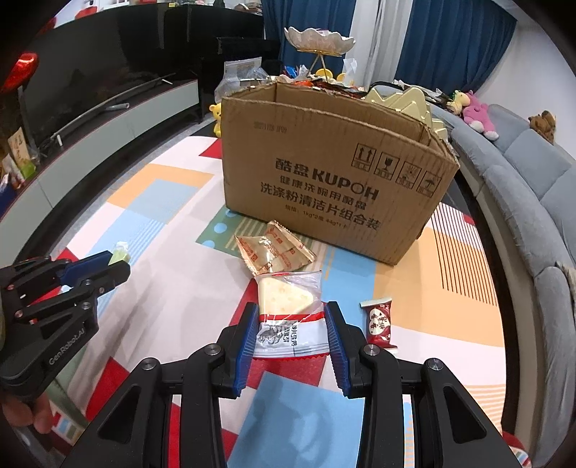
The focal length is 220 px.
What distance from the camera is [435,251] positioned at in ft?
0.940

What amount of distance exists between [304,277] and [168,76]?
1923 millimetres

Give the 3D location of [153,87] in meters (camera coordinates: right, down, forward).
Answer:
(-1.039, -1.212, 1.096)

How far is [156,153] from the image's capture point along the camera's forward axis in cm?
117.4

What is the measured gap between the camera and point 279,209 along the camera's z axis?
254 millimetres

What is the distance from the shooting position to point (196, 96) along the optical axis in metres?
1.290

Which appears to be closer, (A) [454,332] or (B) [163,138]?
(A) [454,332]

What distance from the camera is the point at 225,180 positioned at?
24.8cm

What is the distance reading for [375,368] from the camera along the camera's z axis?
6.1cm

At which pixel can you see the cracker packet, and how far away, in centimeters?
[288, 313], 11.8 centimeters

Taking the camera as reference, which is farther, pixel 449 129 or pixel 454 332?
pixel 449 129

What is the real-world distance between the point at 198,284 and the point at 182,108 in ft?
5.253

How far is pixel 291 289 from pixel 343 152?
0.126 m

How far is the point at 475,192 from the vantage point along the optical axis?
0.978 metres

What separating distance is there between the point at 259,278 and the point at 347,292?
129 millimetres

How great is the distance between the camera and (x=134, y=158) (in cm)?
107.7

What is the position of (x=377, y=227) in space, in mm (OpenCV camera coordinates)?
(91, -22, 222)

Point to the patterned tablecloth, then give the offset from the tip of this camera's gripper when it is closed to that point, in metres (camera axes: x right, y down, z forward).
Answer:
(154, 201), offset (-0.215, -0.109, 0.165)

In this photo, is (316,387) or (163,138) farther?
(163,138)
